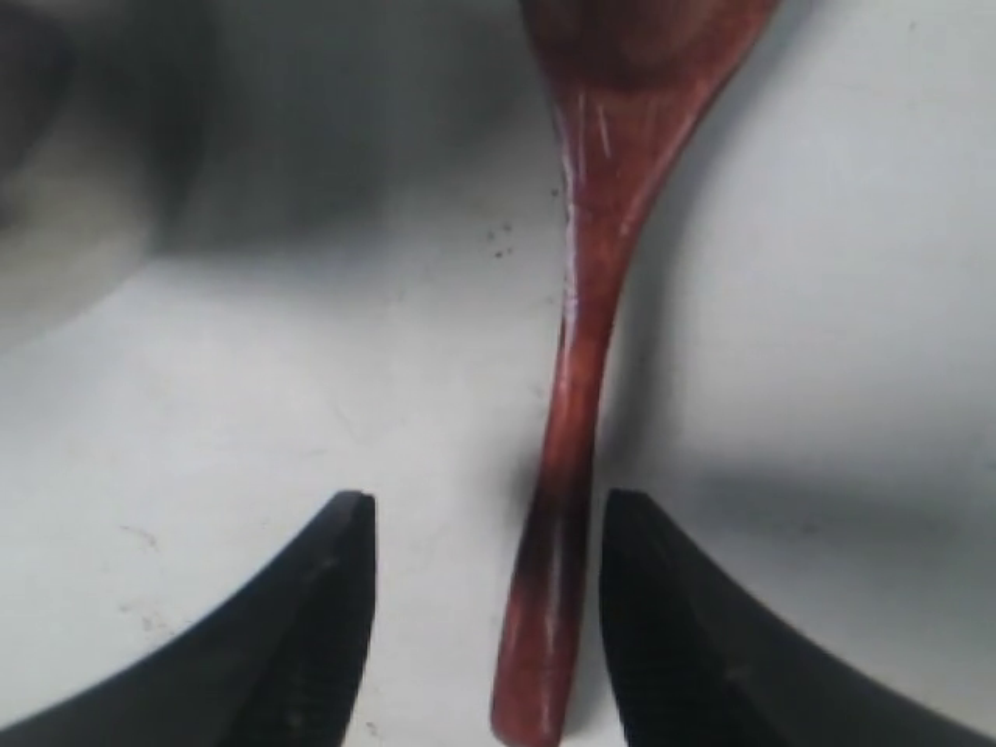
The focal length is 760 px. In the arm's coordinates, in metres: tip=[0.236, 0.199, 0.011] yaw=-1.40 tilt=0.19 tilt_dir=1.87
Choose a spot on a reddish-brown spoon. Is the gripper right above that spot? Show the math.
Reddish-brown spoon: pixel (634, 69)
Spot straight below the gripper: (514, 474)
Offset right in the image ≈ 0.014 m
Offset up in the image ≈ 0.070 m
Image right, in the arm's axes = (cos(yaw), sin(yaw)) = (cos(-1.40), sin(-1.40)) = (0.170, -0.985)
Image up, in the arm's axes = (-sin(yaw), cos(yaw)) = (0.985, 0.170)
Move = offset right · image right + offset up · image up = 0.014 · (0.170, -0.985) + 0.070 · (0.985, 0.170) = (0.071, -0.002) m
Goal = tip + move = (0.236, 0.199) + (0.071, -0.002) = (0.307, 0.197) m
Distance to move = √(0.071² + (-0.002)²) = 0.071 m
Lined up (within 0.02 m)? 0.071 ≥ 0.02, so no
